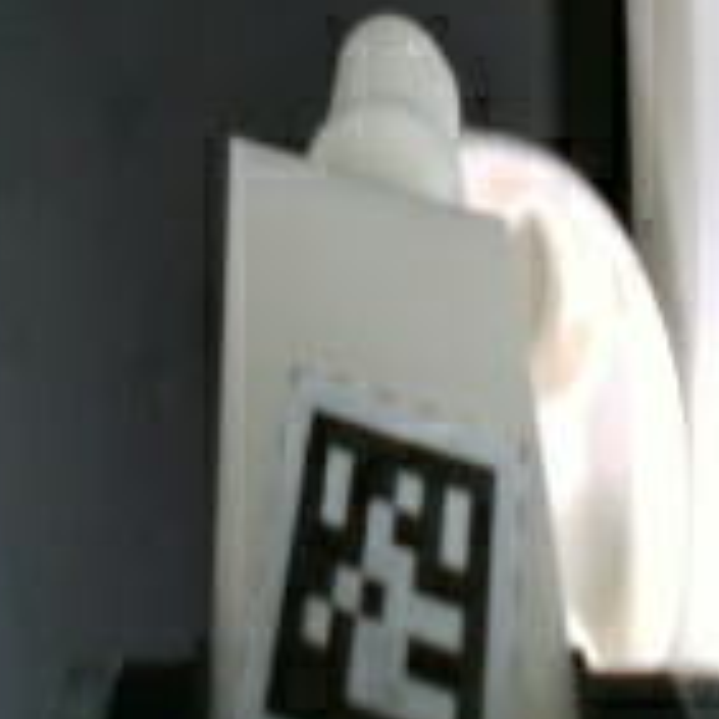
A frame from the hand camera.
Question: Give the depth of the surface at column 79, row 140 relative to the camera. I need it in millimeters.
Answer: About 189 millimeters.

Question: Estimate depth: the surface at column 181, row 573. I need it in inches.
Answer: About 8.2 inches.

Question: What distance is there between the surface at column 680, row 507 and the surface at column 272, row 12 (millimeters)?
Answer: About 115 millimeters.

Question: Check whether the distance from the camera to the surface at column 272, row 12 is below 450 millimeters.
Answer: Yes.

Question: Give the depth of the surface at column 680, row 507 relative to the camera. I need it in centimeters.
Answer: About 18.9 centimeters.

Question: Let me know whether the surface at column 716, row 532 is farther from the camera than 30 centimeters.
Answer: No.

